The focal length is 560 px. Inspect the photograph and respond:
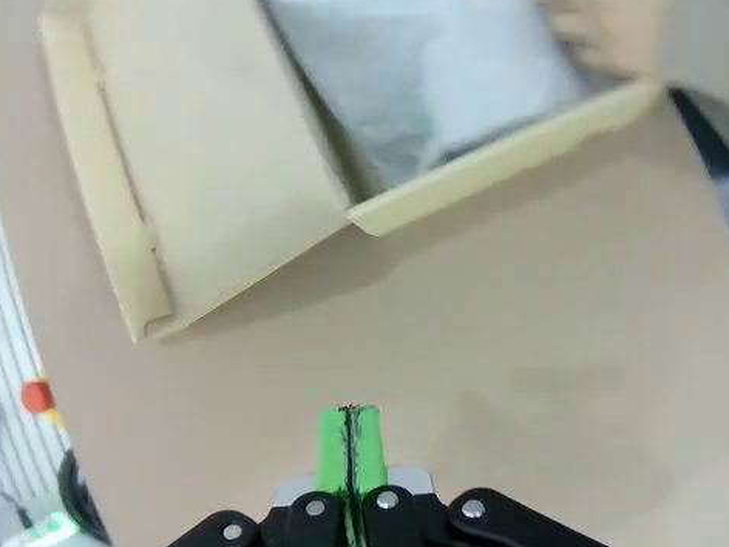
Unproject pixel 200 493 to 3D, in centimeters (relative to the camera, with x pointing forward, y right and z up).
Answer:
(43.6, -13.8, -18.7)

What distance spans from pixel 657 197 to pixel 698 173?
42 mm

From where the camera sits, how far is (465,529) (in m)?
0.095

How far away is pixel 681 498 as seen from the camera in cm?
37.3

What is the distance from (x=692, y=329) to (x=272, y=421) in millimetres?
333

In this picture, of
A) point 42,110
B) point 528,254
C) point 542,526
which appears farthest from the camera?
point 42,110

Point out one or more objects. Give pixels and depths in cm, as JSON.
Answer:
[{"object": "box", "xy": [215, 163], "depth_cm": 36.8}]

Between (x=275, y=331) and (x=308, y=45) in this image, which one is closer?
(x=308, y=45)

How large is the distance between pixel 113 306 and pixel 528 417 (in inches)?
13.94

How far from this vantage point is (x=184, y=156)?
39.3cm

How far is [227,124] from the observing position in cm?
35.0

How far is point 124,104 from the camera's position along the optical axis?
0.445m

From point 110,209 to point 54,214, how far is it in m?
0.089

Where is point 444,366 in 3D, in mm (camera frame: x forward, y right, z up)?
(407, 59, -69)

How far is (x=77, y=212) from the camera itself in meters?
0.465

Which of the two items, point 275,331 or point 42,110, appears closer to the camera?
point 275,331

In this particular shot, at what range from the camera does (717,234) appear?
375 mm

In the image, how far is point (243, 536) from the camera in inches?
3.69
